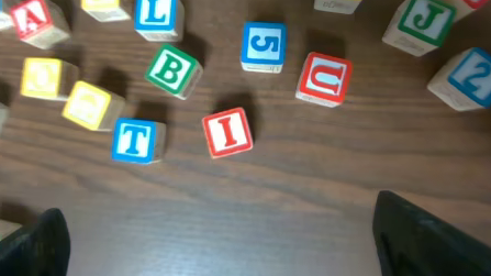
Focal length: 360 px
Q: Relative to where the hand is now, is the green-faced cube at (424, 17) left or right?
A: right
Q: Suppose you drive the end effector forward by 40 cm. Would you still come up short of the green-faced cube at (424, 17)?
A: No.
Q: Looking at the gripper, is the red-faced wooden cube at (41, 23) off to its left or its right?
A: left
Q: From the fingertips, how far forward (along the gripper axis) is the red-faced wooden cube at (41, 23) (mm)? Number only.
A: 206
